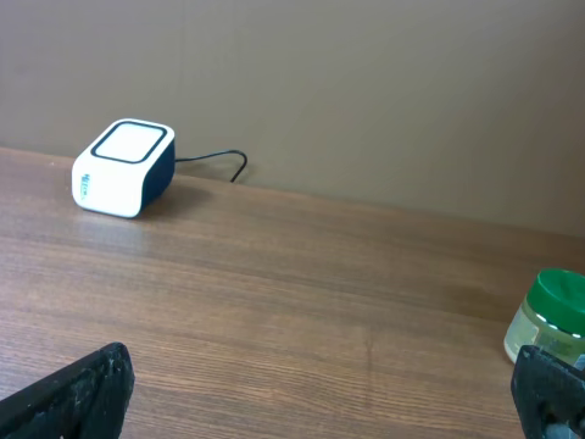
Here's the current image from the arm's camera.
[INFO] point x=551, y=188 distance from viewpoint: 23.2 in
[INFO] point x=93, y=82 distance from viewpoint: 23.6 in
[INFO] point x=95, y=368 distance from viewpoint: 3.3 in
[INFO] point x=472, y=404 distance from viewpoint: 12.0 in
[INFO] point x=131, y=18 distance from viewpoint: 21.9 in
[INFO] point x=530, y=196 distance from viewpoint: 23.6 in
